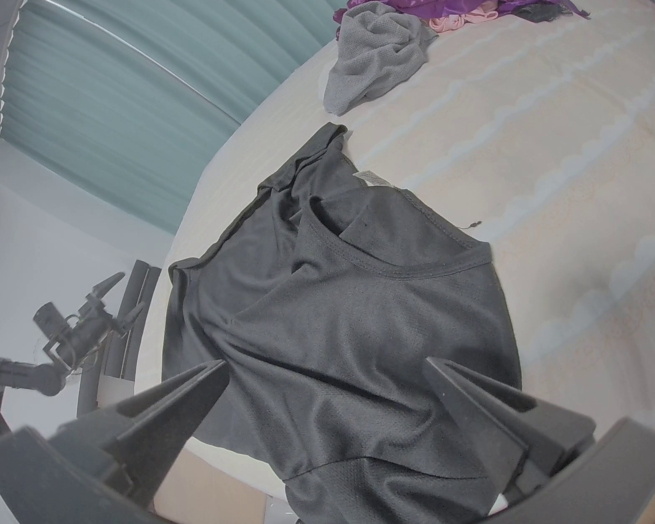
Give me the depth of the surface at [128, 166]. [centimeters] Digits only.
144.8
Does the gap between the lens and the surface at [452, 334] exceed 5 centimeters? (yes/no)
Yes
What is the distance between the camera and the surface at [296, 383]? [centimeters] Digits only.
16.4
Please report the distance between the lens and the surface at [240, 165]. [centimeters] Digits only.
59.2
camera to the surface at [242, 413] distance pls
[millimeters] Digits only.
199
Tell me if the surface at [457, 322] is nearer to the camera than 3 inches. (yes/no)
No
